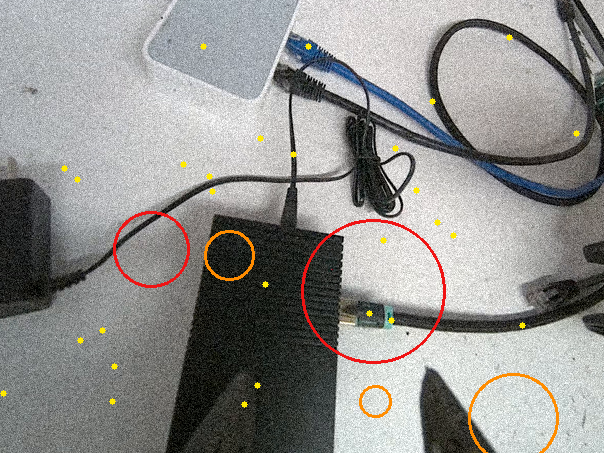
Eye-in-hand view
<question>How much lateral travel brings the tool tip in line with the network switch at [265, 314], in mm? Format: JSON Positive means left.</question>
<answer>{"left_mm": 30}</answer>
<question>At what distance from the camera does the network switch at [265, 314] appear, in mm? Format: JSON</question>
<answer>{"result_mm": 156}</answer>
